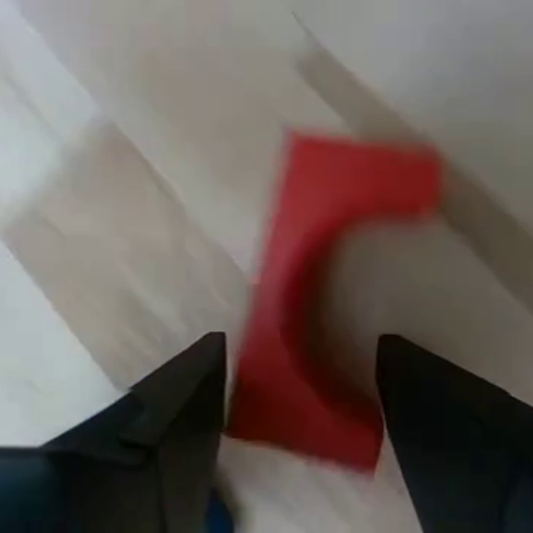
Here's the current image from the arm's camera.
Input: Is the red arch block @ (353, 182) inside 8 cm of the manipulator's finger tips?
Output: Yes
